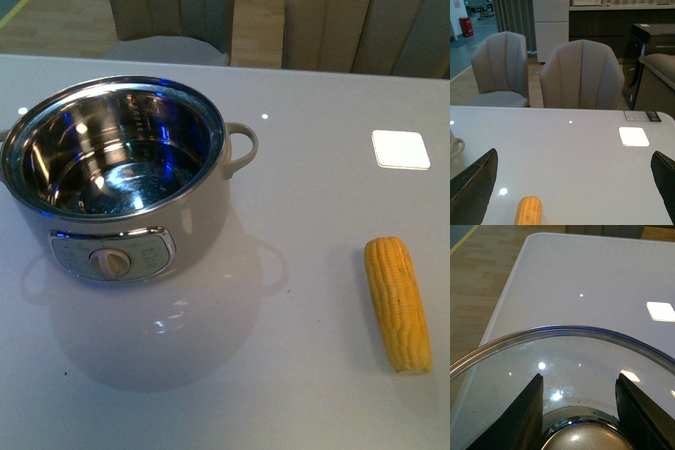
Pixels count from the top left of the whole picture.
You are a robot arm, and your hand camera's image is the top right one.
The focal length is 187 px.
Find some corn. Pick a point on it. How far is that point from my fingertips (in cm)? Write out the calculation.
Where the fingertips would meet: at (573, 156), depth ≈ 10.0 cm
Corn: at (528, 211), depth ≈ 37.7 cm
Forward = object depth - fingertip depth = 37.7 - 10.0 = 27.7 cm
Right of the fingertips ≈ -6.9 cm
Down from the fingertips ≈ 17.4 cm
Straight-line distance = √(forward² + right² + down²) = √(27.7² + (-6.9)² + 17.4²) = 33.4 cm
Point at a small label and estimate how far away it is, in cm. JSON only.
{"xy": [642, 116], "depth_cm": 77.6}
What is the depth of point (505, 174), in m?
0.53
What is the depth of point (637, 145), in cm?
63.7
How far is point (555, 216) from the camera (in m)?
0.42
